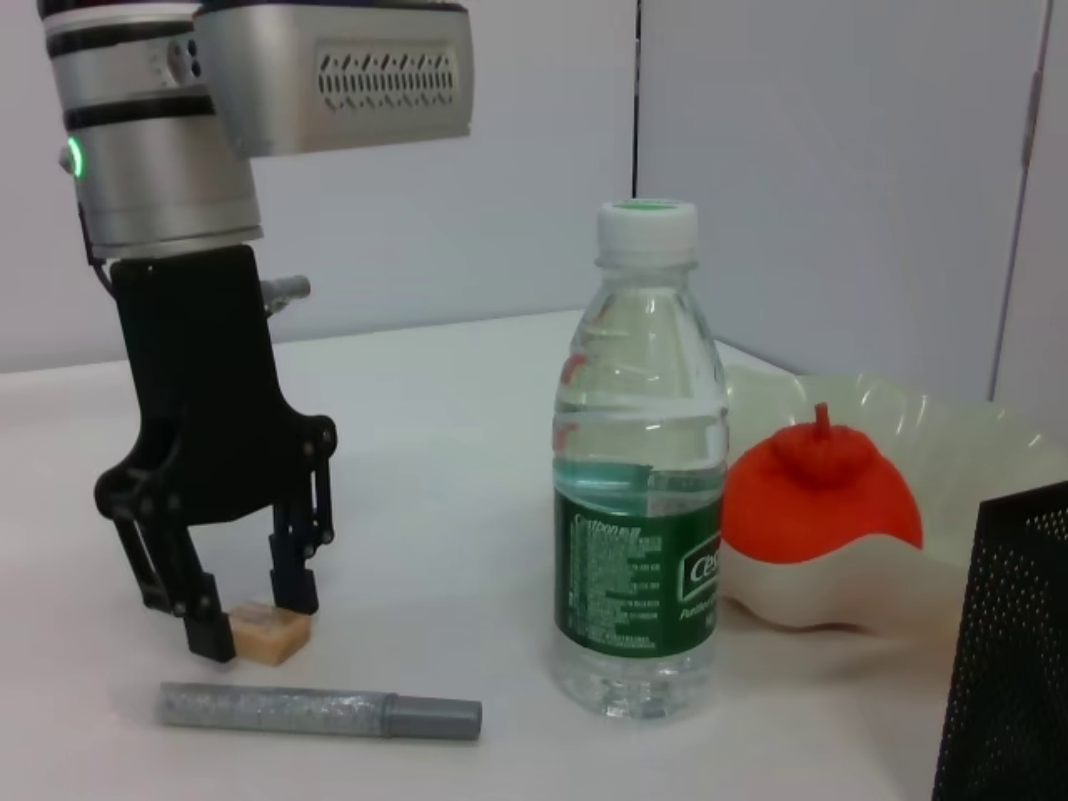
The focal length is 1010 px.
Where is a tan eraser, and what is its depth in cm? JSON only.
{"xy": [271, 634], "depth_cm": 38.9}
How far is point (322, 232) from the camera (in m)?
0.811
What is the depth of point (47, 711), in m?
0.363
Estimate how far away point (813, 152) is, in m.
0.692
